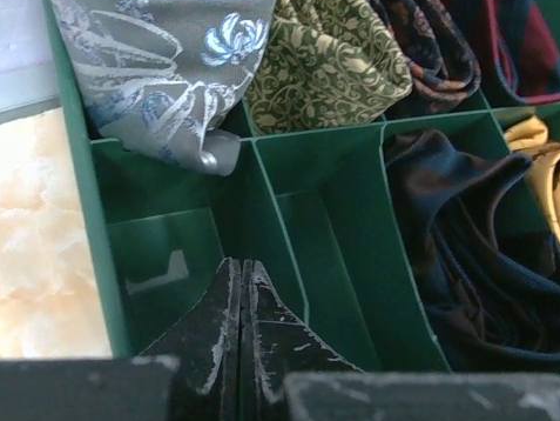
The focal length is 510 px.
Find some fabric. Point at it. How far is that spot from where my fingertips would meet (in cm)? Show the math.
Where the fingertips would meet: pixel (241, 274), depth ≈ 14.9 cm
Fabric: pixel (162, 11), depth ≈ 13.5 cm
Ahead = object depth - fingertip depth = 13.5 - 14.9 = -1.4 cm
Right of the fingertips ≈ -2.1 cm
Down from the fingertips ≈ -7.2 cm
Total distance = √(ahead² + right² + down²) = √((-1.4)² + (-2.1)² + (-7.2)²) = 7.6 cm
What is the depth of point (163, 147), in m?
0.15
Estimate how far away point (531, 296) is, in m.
0.20
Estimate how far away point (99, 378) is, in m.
0.03
